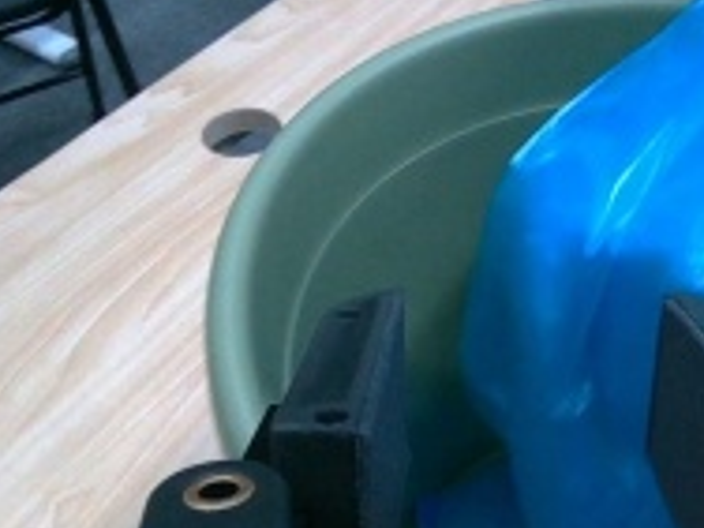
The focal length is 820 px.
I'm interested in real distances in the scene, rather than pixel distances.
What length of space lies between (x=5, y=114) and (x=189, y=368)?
1380mm

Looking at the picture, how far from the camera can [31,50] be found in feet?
5.654

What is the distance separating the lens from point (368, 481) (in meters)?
0.076

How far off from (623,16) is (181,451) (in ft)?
0.848

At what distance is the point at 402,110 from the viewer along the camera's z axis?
22.2 centimetres

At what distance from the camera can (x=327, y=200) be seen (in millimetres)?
208

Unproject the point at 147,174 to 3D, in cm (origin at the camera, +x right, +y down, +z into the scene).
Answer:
(-12.0, -5.3, 51.2)

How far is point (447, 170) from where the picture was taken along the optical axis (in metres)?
0.242

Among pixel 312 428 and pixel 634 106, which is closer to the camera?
pixel 312 428

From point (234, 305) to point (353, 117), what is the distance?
0.070 meters

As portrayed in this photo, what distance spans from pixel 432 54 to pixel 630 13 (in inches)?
2.39

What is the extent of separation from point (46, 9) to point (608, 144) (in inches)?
41.84

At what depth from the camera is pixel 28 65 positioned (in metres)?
1.715

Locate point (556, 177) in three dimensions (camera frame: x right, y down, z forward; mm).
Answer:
(40, -17, 158)

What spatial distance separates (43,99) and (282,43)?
1183 mm

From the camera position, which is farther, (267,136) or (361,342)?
(267,136)

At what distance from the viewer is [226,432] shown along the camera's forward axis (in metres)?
0.134

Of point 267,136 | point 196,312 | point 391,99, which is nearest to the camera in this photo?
point 391,99

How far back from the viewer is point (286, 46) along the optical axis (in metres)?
0.603

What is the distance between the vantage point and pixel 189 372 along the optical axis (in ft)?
1.319

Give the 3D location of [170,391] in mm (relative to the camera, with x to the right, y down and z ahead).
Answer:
(-85, 61, 396)

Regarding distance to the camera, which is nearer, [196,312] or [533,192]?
[533,192]

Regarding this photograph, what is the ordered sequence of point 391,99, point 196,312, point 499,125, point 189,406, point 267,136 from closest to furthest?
point 391,99, point 499,125, point 189,406, point 196,312, point 267,136
